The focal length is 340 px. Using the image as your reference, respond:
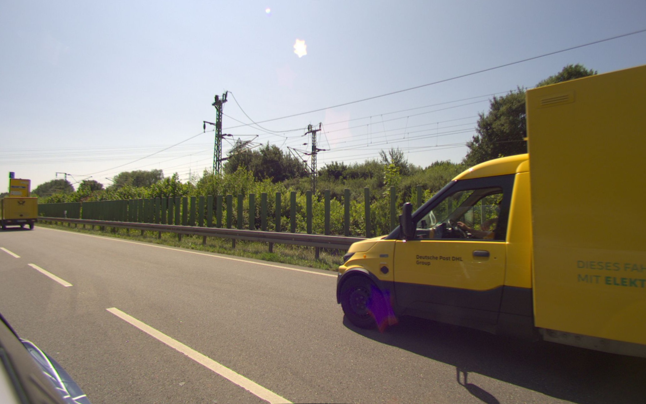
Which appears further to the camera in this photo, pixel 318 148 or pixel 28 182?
pixel 28 182

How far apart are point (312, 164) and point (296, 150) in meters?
3.51

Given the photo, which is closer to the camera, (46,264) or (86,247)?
(46,264)

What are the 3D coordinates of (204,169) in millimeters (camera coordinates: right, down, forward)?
(-7020, -1885, 20771)

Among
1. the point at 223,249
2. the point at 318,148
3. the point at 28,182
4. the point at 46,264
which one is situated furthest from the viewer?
the point at 28,182

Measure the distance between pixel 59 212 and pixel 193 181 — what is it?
50.0 feet

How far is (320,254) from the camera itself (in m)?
12.1

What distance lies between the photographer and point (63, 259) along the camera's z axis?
1012cm

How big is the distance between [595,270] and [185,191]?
2366 cm

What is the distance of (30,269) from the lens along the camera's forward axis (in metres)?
8.32

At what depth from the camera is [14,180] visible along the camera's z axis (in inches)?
1980

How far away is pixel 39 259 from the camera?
9.97m

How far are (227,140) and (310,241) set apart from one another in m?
24.4

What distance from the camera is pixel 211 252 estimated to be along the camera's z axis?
11.4 m

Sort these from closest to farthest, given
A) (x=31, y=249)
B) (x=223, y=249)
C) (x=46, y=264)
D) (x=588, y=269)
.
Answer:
(x=588, y=269) → (x=46, y=264) → (x=223, y=249) → (x=31, y=249)

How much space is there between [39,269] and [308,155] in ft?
106

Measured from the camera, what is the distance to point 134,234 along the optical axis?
1810 centimetres

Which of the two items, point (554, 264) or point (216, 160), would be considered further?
point (216, 160)

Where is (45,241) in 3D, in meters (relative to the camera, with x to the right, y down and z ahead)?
(-13.16, 1.89, 16.22)

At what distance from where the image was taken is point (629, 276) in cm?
250

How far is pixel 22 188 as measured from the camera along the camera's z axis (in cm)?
5079

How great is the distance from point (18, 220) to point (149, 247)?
16.6 metres

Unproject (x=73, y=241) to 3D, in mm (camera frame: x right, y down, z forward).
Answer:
(-11580, 1869, 15887)
